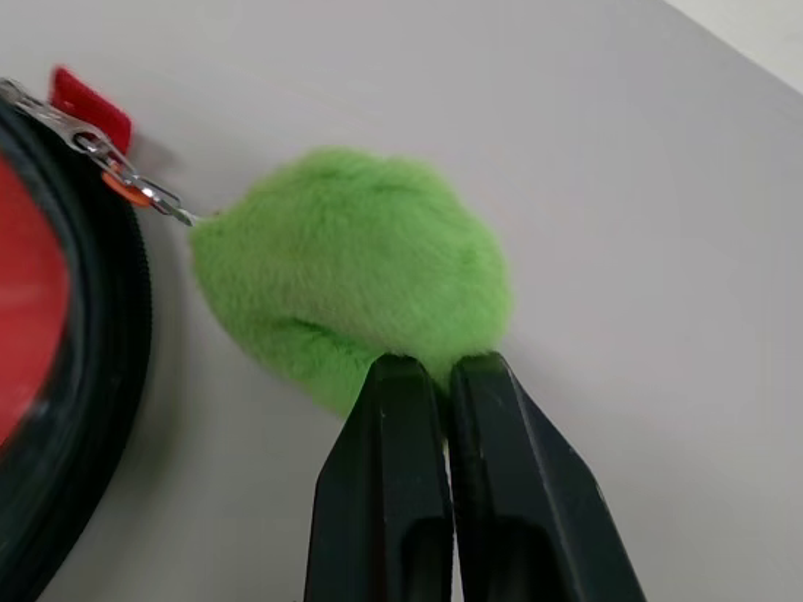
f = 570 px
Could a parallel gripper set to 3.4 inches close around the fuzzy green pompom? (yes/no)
yes

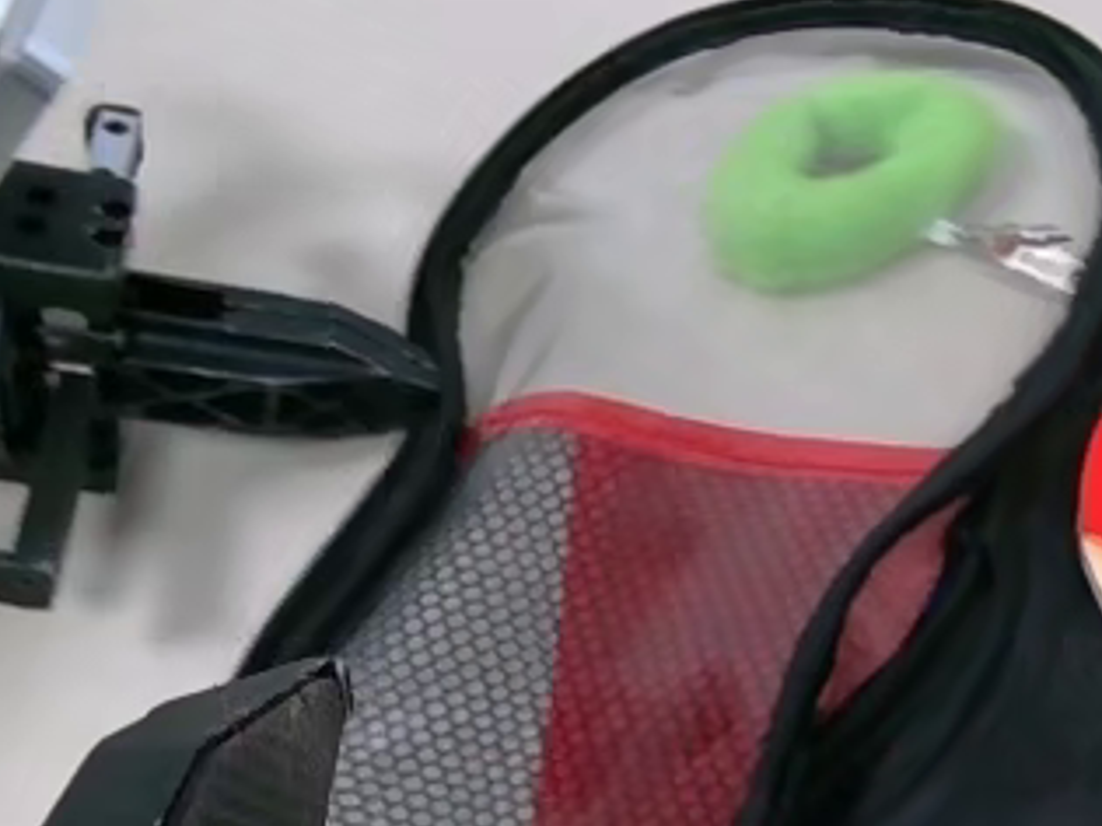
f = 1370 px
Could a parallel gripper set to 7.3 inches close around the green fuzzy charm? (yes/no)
yes

